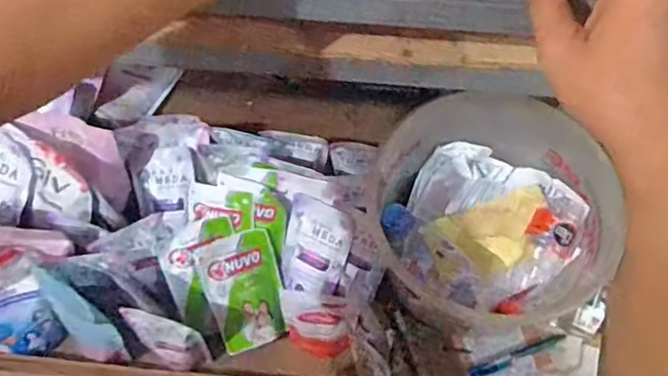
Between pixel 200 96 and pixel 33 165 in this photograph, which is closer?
pixel 33 165

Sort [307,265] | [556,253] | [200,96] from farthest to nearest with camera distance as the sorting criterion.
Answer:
1. [200,96]
2. [307,265]
3. [556,253]

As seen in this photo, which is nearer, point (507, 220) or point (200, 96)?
point (507, 220)

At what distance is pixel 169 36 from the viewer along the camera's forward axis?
1.491 ft

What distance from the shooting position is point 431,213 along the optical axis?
766 millimetres

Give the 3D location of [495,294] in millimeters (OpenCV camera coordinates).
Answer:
(187, 122, 715)

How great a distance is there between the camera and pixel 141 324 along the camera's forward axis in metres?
0.67

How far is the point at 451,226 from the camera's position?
2.452ft

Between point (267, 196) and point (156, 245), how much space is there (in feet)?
0.47

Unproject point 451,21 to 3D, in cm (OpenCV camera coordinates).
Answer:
(7.8, -11.1, 39.4)

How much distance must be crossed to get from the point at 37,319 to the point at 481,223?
0.54m

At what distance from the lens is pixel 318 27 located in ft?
1.46

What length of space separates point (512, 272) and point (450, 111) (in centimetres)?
19.8

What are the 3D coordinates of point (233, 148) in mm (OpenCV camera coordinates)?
(-128, -51, 767)

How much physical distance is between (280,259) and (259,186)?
0.10 metres

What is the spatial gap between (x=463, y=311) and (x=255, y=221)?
11.21 inches

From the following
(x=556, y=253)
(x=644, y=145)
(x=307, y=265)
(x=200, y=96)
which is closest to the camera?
(x=644, y=145)

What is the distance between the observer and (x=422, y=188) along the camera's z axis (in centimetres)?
80.1

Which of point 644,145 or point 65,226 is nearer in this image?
point 644,145

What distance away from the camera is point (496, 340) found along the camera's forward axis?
770 millimetres

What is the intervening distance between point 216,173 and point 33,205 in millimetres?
231

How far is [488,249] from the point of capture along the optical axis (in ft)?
2.40

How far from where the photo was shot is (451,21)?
15.51 inches
